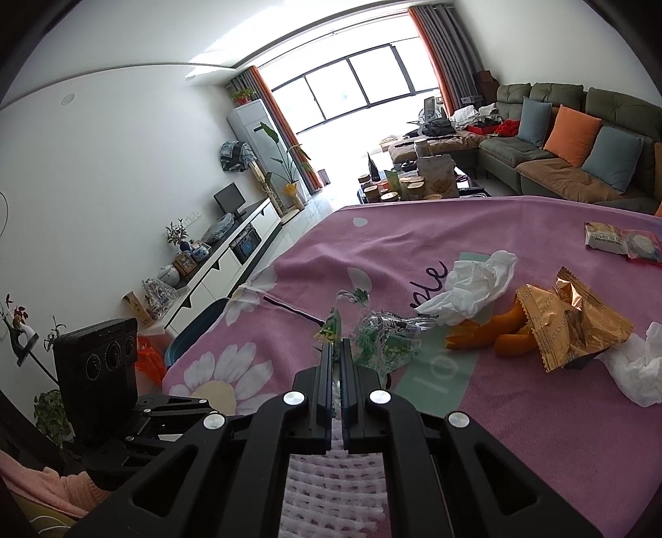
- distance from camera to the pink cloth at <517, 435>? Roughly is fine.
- 10 centimeters
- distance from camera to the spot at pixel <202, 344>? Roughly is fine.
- 30 centimeters
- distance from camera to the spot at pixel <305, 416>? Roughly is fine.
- 7 centimeters
